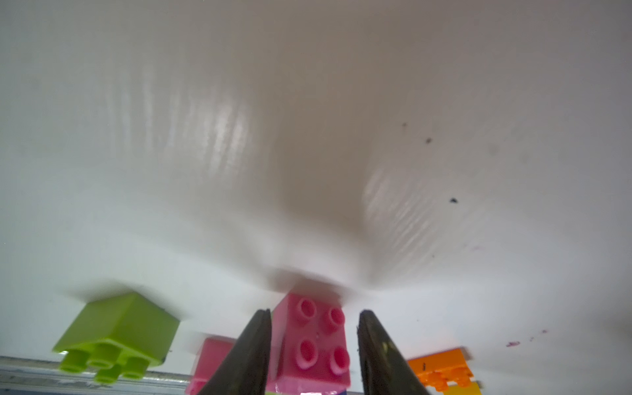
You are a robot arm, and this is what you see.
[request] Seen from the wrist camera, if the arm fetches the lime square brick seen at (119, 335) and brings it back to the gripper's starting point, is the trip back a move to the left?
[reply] No.
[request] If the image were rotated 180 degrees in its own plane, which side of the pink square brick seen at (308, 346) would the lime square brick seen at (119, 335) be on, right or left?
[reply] Right.
